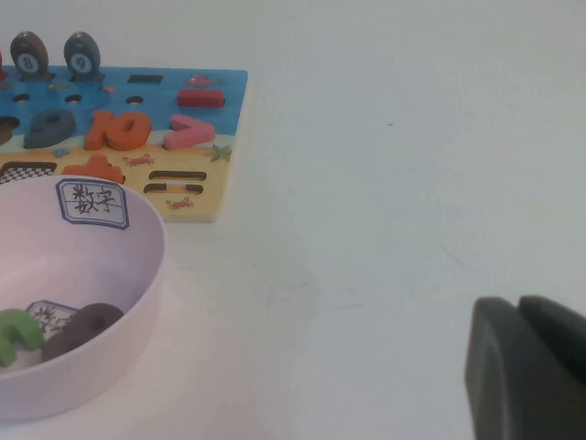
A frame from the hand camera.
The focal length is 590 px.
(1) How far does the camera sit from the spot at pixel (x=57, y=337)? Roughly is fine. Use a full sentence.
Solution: In this image, the depth of the spot at pixel (x=57, y=337) is roughly 10 in.
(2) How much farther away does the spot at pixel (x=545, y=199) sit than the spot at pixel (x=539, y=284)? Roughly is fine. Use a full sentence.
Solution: From the viewpoint, the spot at pixel (x=545, y=199) is farther than the spot at pixel (x=539, y=284) by approximately 2 in.
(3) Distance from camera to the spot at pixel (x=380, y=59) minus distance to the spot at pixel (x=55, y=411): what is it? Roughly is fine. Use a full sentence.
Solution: The spot at pixel (x=380, y=59) sits deeper in the scene than the spot at pixel (x=55, y=411), by 10 in.
